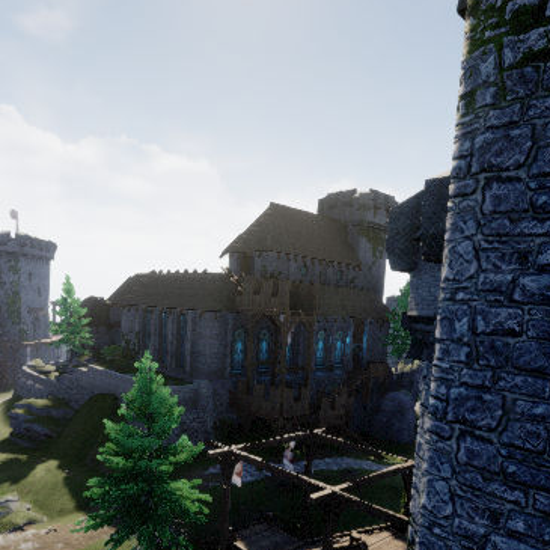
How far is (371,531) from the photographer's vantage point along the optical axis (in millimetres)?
20068

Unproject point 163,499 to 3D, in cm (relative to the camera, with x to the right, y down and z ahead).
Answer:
(-482, 971, 1936)

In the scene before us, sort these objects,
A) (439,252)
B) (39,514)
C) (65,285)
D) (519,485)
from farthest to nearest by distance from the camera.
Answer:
(65,285) > (39,514) > (439,252) > (519,485)

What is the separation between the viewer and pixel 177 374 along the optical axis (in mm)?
41406

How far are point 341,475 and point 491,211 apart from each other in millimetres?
32114

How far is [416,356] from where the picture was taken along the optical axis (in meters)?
14.2

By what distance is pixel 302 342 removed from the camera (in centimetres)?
4661

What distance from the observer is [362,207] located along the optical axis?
58.4 metres

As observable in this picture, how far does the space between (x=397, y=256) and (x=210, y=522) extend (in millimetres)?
20199

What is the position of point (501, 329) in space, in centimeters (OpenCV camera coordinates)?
(313, 80, 673)

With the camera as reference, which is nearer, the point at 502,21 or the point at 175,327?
the point at 502,21

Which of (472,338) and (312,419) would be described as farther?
(312,419)

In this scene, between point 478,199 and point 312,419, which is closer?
point 478,199

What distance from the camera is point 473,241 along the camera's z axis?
718cm

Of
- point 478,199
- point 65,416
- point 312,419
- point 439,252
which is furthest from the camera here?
point 65,416

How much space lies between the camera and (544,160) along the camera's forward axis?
21.9ft

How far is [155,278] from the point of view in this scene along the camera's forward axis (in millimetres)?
48123

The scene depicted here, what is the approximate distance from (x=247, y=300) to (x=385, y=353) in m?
25.2

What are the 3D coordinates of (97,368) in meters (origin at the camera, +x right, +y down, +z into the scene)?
(-16.46, 8.83, 43.39)

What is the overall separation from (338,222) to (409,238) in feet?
153

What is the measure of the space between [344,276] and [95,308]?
3006cm

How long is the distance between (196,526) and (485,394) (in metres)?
23.9

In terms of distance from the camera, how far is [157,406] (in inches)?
787
